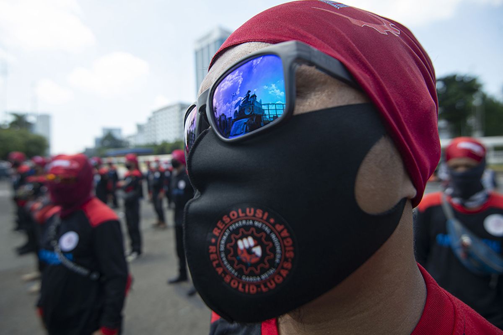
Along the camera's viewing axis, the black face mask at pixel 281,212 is 222 mm out.
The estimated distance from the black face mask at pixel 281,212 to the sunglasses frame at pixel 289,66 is 95 mm.
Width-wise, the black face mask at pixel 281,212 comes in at 169 mm.
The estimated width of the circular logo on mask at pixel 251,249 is 60 mm.
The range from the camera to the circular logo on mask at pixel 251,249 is 225 mm.
